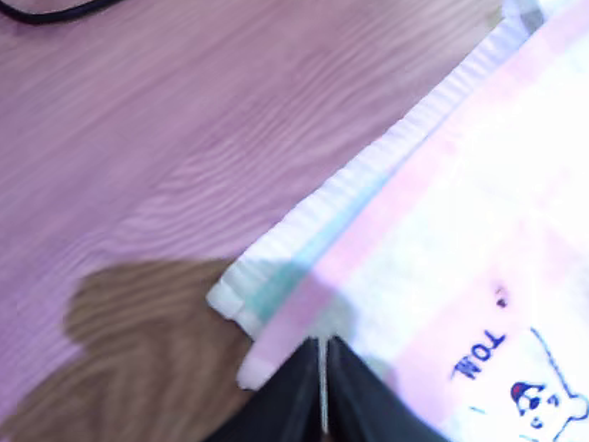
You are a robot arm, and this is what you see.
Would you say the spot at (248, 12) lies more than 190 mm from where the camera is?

yes

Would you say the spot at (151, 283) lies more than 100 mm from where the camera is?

yes

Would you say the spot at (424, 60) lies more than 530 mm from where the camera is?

no

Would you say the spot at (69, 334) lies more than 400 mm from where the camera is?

no

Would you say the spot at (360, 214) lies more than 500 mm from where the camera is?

no

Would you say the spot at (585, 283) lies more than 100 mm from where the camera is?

yes

